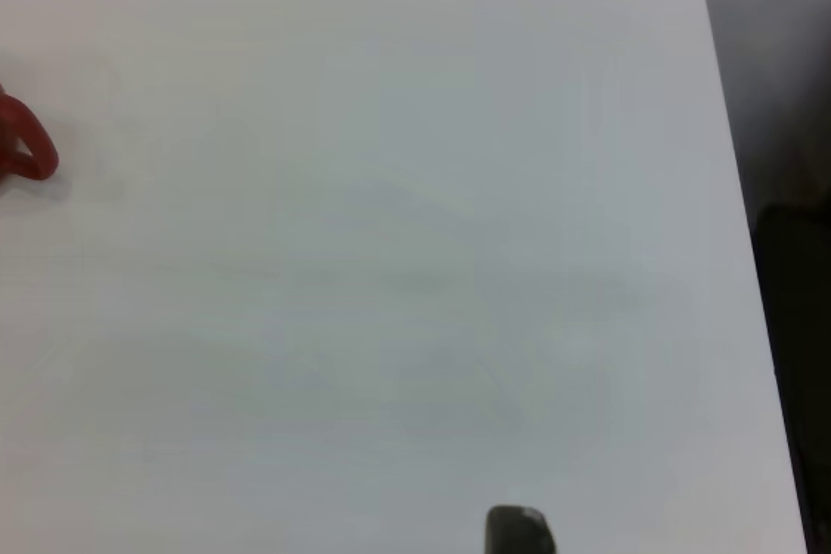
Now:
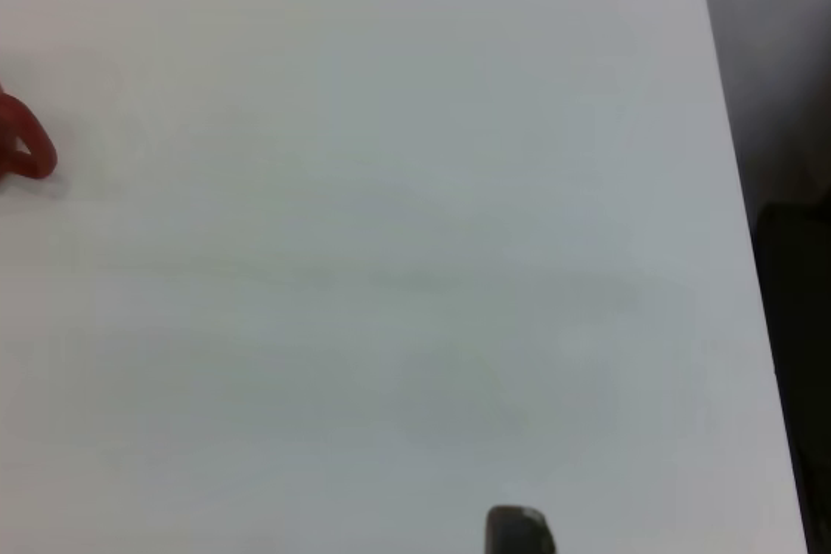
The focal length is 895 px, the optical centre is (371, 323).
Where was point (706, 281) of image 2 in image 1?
[705, 282]
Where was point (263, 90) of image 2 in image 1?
[263, 92]
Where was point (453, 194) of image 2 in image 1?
[453, 195]
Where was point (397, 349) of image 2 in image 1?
[397, 350]
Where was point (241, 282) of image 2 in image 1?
[241, 283]
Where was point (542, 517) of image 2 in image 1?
[542, 517]
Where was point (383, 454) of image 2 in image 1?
[382, 454]
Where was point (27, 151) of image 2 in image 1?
[28, 152]
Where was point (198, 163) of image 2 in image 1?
[198, 164]
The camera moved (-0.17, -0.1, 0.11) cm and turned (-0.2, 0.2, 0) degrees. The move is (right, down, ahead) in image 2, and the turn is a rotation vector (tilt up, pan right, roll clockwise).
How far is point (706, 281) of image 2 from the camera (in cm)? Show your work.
In image 1: (705, 282)
Lens distortion: small
Corrected for the turn = (705, 282) rotated by (0.2, -0.2, 0) degrees = (702, 279)
Disparity in x = 702 - 706 = -4 px, too small to triangulate
Depth ≈ 54.4 cm
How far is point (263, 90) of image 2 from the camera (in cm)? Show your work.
In image 1: (263, 92)
Lens distortion: small
Corrected for the turn = (263, 92) rotated by (0.2, -0.2, 0) degrees = (260, 89)
Disparity in x = 260 - 263 = -3 px, too small to triangulate
Depth ≈ 60.5 cm
